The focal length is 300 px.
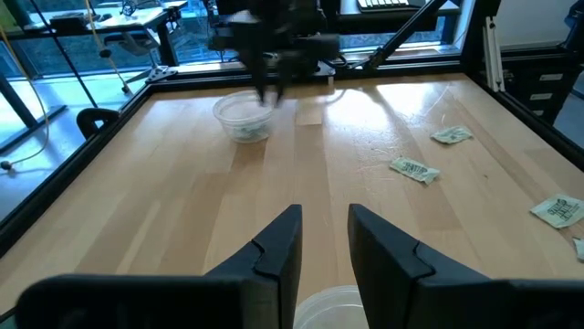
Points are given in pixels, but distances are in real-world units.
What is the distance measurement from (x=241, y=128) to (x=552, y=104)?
702mm

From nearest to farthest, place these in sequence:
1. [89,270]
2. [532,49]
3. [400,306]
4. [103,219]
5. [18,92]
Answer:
[400,306], [89,270], [103,219], [532,49], [18,92]

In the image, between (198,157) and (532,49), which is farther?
(532,49)

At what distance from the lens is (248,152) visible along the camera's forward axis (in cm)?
46.6

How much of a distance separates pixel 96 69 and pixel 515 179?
334.2 cm

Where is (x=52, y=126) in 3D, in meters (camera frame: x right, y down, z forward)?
(-1.902, -0.324, 2.294)

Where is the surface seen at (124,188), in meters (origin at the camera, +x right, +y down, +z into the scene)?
(-0.241, 0.029, 0.416)

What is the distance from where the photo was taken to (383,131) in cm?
48.2

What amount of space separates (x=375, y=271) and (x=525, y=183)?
0.39 m

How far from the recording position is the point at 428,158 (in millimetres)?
417

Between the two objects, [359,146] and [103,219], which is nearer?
[103,219]

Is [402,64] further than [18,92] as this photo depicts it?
No

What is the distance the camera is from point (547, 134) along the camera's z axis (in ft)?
1.43

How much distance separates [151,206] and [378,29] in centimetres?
78.9

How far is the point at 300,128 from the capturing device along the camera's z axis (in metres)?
0.51

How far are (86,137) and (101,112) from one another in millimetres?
61

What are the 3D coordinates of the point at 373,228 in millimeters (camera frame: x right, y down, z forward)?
(22, 17, 84)

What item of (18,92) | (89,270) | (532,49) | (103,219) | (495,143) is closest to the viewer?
(89,270)

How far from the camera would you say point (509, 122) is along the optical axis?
1.553 ft

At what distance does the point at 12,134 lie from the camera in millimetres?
2166

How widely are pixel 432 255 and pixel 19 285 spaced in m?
0.40

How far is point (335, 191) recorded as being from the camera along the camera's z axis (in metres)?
0.38

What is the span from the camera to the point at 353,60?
676 mm
